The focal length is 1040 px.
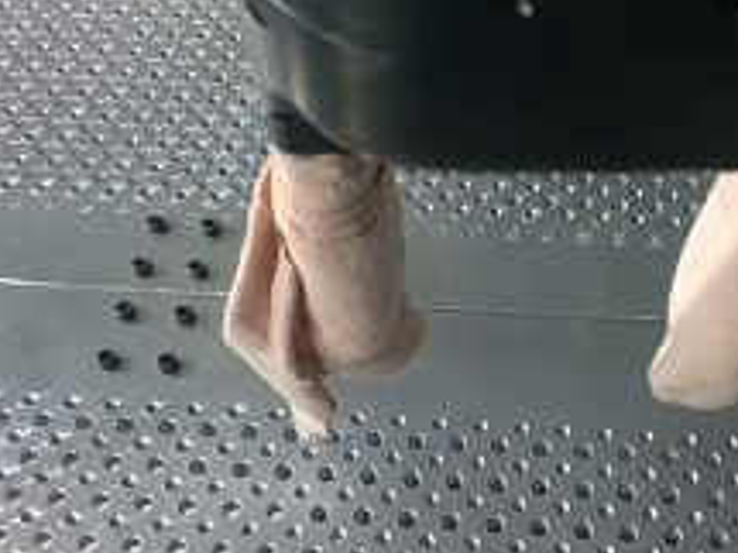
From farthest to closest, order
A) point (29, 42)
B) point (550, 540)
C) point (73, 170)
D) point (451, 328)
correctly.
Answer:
point (29, 42) > point (73, 170) > point (451, 328) > point (550, 540)

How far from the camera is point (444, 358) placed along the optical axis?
20.69 inches

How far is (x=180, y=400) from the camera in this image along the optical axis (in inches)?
20.63

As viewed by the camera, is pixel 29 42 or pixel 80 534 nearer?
pixel 80 534

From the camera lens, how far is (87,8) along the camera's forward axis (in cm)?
72.5

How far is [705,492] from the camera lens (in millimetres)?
468

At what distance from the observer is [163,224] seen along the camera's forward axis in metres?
0.595

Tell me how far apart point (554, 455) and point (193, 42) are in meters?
0.374

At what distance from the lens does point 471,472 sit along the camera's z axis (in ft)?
1.589

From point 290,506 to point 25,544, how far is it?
116mm

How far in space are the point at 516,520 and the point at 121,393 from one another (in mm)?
204

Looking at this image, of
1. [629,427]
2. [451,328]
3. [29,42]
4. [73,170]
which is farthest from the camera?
[29,42]

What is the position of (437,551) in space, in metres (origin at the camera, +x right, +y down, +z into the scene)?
(0.030, 0.122, 0.462)

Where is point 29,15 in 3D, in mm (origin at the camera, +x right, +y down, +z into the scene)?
(-224, -174, 724)

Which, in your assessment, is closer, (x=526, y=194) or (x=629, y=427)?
(x=629, y=427)

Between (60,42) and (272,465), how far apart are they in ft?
1.155

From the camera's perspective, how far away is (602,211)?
580 mm

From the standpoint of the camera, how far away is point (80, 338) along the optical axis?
55.3 centimetres

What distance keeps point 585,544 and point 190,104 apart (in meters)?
0.365

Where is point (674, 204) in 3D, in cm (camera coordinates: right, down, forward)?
(17.3, -4.1, 57.8)

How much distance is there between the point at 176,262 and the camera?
0.579m

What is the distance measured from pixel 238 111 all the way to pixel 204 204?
77 millimetres
